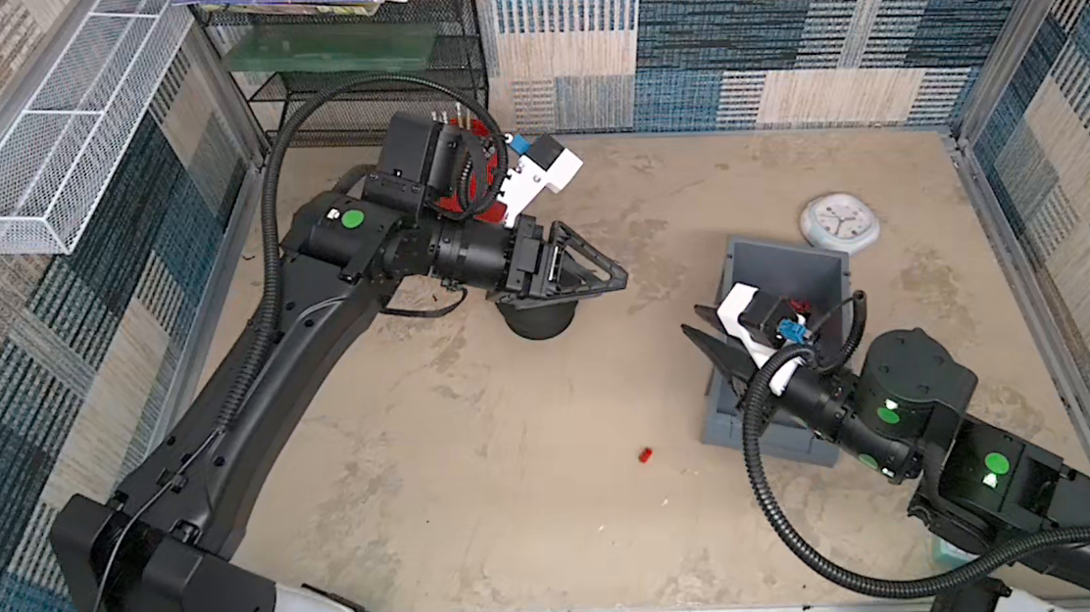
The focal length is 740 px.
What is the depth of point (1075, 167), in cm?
100.8
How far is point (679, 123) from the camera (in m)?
1.26
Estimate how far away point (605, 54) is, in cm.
114.7
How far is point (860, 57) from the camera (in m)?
1.17
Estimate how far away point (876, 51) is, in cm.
116.3
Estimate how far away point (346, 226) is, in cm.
51.4
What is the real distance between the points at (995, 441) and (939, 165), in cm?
76.8
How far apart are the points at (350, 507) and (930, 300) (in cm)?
80.2
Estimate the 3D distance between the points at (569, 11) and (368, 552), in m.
0.76
